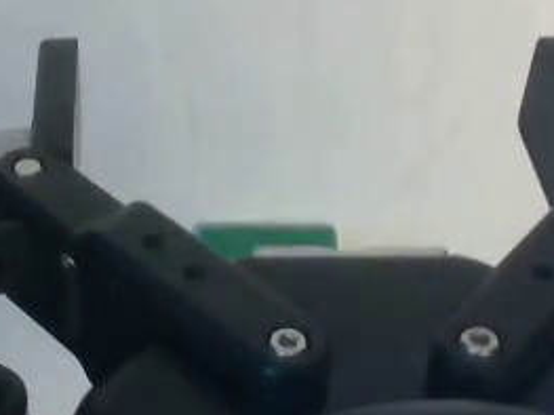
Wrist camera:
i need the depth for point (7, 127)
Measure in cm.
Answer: 44.7 centimetres.
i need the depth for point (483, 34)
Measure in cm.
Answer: 43.1 centimetres.
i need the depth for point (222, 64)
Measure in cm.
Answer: 43.4 centimetres.
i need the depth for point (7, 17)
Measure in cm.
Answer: 42.1 centimetres.
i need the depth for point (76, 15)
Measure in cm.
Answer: 42.1 centimetres.
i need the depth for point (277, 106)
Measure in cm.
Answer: 44.6 centimetres.
